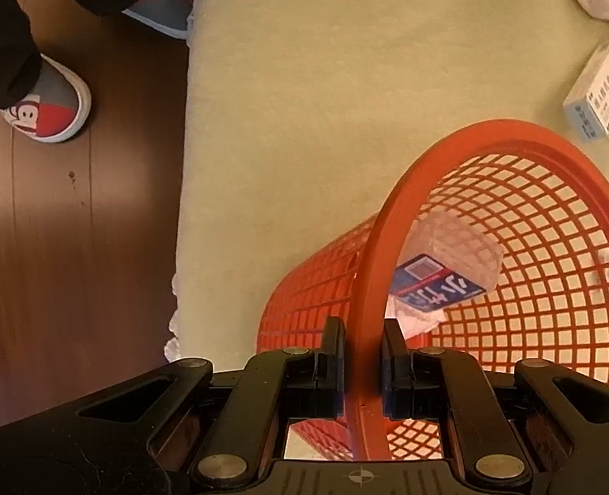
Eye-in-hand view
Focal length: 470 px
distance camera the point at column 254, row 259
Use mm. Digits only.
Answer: 321
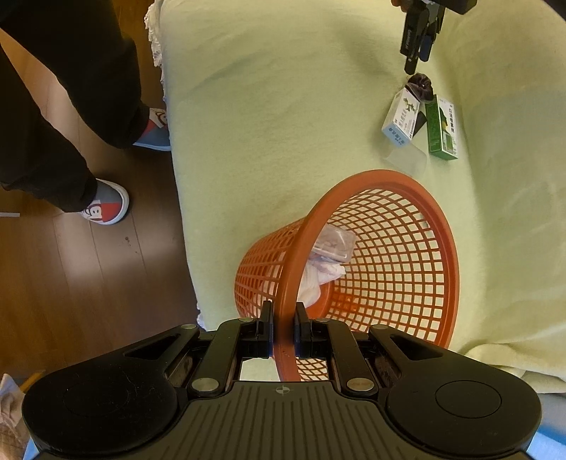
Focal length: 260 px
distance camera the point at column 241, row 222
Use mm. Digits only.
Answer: 309
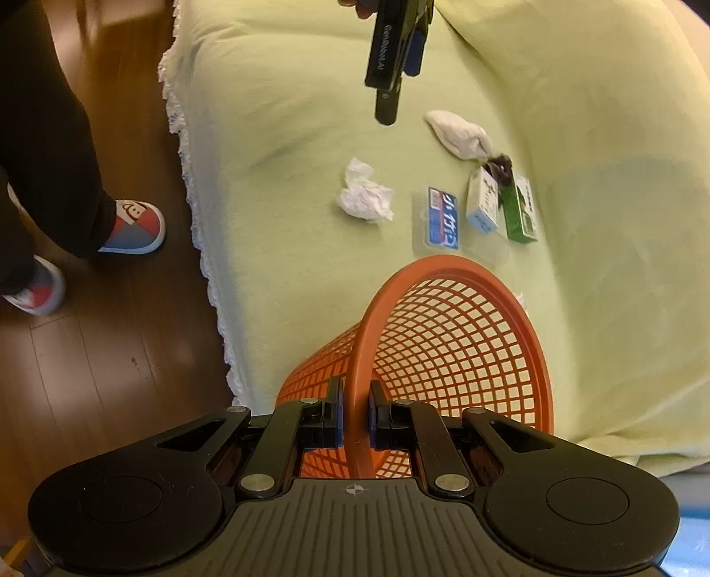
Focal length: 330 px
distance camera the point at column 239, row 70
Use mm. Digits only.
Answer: 321
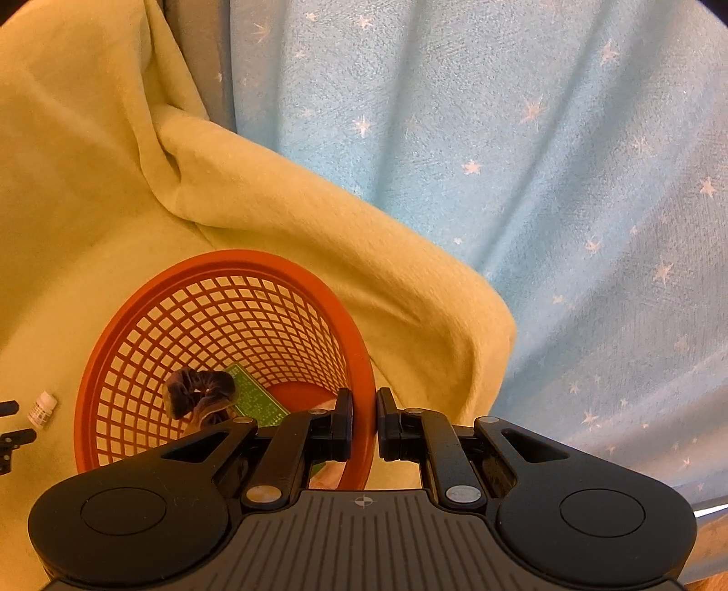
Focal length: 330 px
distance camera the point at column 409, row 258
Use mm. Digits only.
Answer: 251
